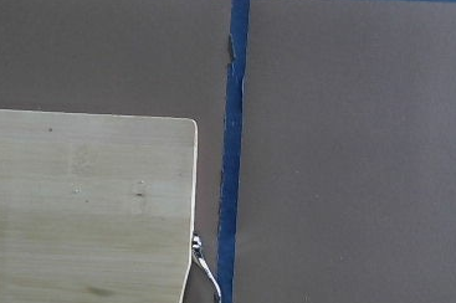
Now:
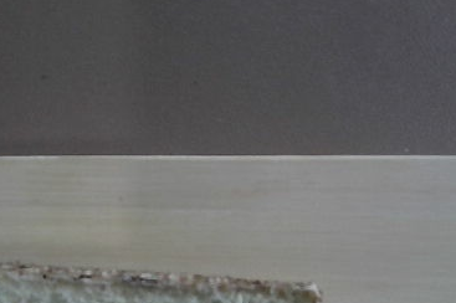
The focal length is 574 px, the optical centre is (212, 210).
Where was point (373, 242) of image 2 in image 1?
[3, 155]
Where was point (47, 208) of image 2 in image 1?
out of view
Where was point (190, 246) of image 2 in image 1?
out of view
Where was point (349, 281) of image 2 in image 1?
out of view
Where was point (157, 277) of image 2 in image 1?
out of view
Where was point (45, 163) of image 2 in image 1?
out of view
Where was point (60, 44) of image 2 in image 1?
out of view
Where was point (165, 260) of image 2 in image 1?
out of view
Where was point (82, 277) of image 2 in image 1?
out of view
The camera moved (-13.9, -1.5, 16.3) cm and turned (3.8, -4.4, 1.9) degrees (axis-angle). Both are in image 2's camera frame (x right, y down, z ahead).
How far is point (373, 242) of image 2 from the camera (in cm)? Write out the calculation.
Match in image 1: (3, 155)
Lens distortion: small
Corrected for the turn = (3, 155) rotated by (-3.8, 4.4, -1.9) degrees = (51, 200)
Disparity in x = 51 - 373 = -322 px
Pixels from centre = 51 - 212 = -161 px
Depth = (focal length * move right - pixels from centre * move ahead) / disparity = (574 * (-13.9) - (-161) * 16.3) / (-322) = (-7978.6 - (-2624.3)) / (-322) = -5354.3 / (-322) = 16.6 cm
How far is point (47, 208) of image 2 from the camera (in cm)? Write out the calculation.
Match in image 1: out of view, so can't triangulate
Depth by eye: about 17.9 cm
